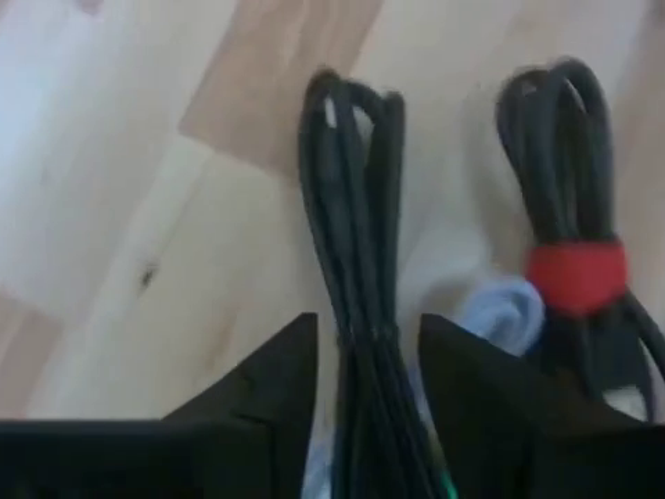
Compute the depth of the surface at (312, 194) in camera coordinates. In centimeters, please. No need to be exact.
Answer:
Around 13cm.
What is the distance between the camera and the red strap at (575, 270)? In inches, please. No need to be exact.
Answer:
Around 5in.
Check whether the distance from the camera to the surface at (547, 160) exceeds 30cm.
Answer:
No.
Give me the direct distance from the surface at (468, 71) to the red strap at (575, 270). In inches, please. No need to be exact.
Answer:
Around 3in.
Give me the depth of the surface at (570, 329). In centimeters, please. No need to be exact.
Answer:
Around 13cm.
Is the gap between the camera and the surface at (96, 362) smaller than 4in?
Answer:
No.
